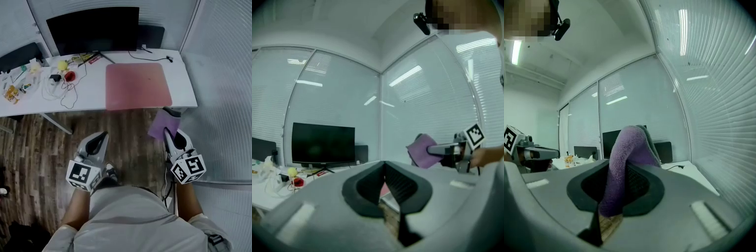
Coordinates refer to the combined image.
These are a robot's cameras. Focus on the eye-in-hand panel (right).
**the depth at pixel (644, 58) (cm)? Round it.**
109

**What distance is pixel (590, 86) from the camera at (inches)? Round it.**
60

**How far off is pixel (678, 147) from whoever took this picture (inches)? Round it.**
33

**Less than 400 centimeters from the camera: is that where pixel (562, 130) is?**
Yes

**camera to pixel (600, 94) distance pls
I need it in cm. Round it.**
137

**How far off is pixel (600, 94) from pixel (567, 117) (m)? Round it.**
1.46

